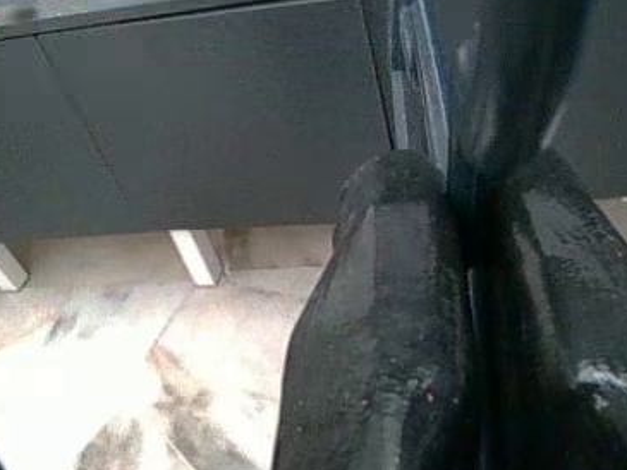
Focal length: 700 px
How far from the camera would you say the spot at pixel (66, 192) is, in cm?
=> 87.1 centimetres.
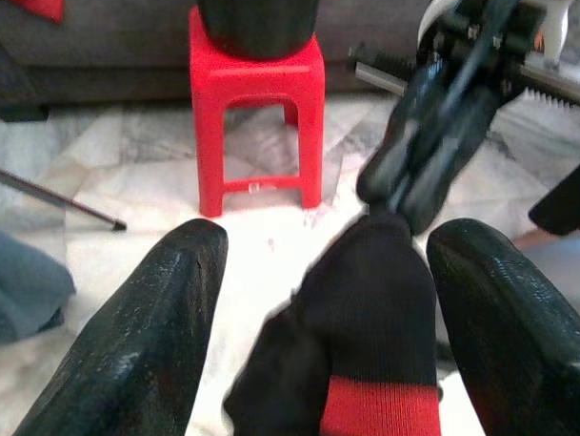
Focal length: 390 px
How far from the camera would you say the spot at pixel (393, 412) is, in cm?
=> 11.3 centimetres.
